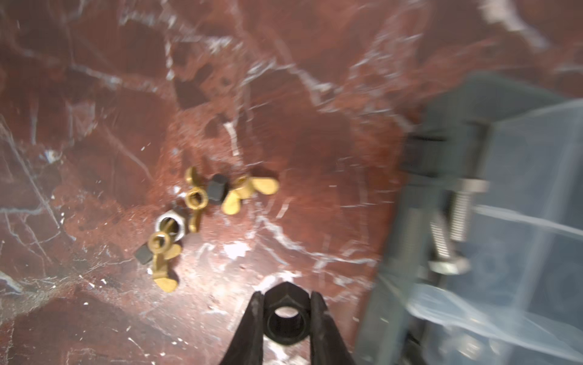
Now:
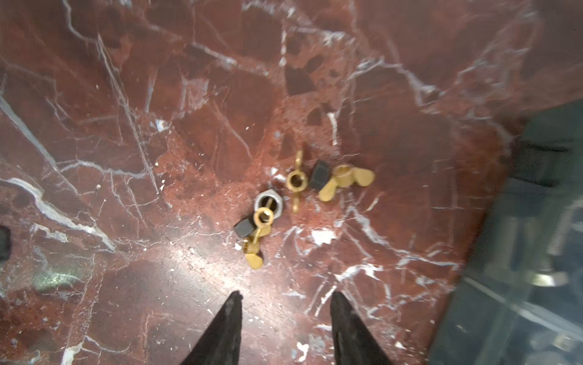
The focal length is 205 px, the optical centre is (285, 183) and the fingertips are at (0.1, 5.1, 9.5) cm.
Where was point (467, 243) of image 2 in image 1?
[381, 238]
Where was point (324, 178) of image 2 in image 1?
[218, 193]
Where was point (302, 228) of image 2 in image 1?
[214, 244]
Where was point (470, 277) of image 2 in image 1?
[380, 272]
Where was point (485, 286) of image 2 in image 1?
[389, 282]
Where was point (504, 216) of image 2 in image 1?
[407, 208]
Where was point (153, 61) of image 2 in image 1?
[32, 90]
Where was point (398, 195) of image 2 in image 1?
[307, 198]
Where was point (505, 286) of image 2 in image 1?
[401, 281]
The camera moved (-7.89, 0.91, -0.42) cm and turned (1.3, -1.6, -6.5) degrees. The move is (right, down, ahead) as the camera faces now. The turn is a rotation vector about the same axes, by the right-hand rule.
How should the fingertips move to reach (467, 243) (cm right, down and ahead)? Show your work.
In image 1: (381, 238)
Lens distortion: small
Corrected for the turn = (381, 238) rotated by (-1.3, 1.6, 6.5) degrees = (381, 255)
Disparity in x = 381 - 467 = -86 px
Pixels from centre = 381 - 285 = 96 px
Depth = (focal length * move right - pixels from centre * move ahead) / disparity = (205 * (-7.89) - 96 * (-0.42)) / (-86) = (-1617.45 - (-40.32)) / (-86) = -1577.13 / (-86) = 18.3 cm
Right of the camera ≈ 16.2 cm
Down from the camera ≈ 5.1 cm
Offset = (right, down, depth) - fingertips = (16.2, 5.1, 18.3) - (0.1, 5.1, 9.5) = (16.1, 0.0, 8.8) cm
Between the fingers? no
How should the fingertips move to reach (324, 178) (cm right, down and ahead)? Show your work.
In image 1: (218, 193)
Lens distortion: small
Corrected for the turn = (218, 193) rotated by (-1.3, 1.6, 6.5) degrees = (223, 190)
Disparity in x = 223 - 324 = -101 px
Pixels from centre = 223 - 285 = -62 px
Depth = (focal length * move right - pixels from centre * move ahead) / disparity = (205 * (-7.89) - (-62) * (-0.42)) / (-101) = (-1617.45 - 26.04) / (-101) = -1643.49 / (-101) = 16.3 cm
Right of the camera = (x - centre x) * depth / focal length = (324 - 285) * 16.3 / 205 = 3.1 cm
Down from the camera = (y - centre y) * depth / focal length = (178 - 183) * 16.3 / 205 = -0.4 cm
Offset = (right, down, depth) - fingertips = (3.1, -0.4, 16.3) - (0.1, 5.1, 9.5) = (3.0, -5.5, 6.8) cm
Between the fingers? no
